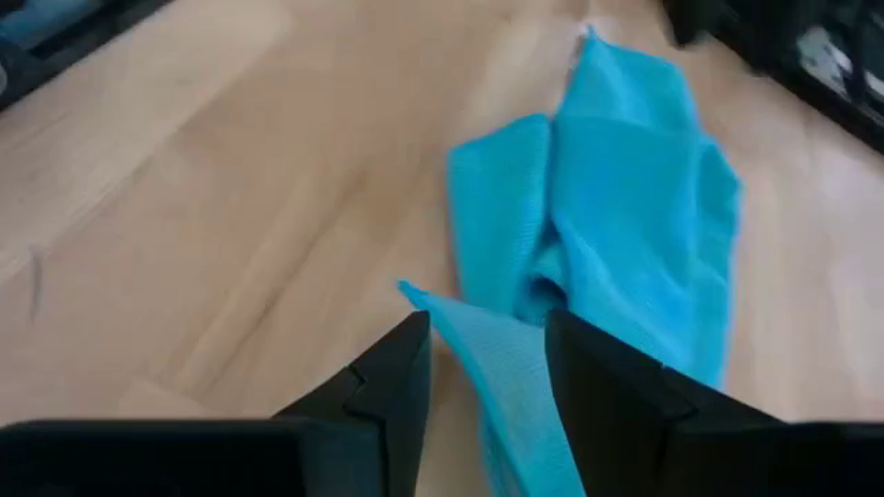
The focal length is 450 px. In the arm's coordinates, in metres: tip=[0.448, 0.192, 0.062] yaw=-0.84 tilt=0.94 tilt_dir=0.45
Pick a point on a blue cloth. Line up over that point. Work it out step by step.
Blue cloth: at (594, 192)
Where the gripper would land: (408, 389)
Offset right in the image ≈ 0.089 m
Offset up in the image ≈ 0.102 m
Image right, in the arm's axes = (cos(yaw), sin(yaw)) = (cos(-0.84), sin(-0.84)) = (0.667, -0.745)
Image up, in the arm's axes = (-sin(yaw), cos(yaw)) = (0.745, 0.667)
Move = offset right * image right + offset up * image up = 0.089 * (0.667, -0.745) + 0.102 * (0.745, 0.667) = (0.135, 0.002) m
Goal = tip + move = (0.448, 0.192) + (0.135, 0.002) = (0.583, 0.194) m
Distance to move = sqrt(0.135^2 + 0.002^2) = 0.135 m
Lined up before moving (within 0.02 m)? 0.135 >= 0.02, so no
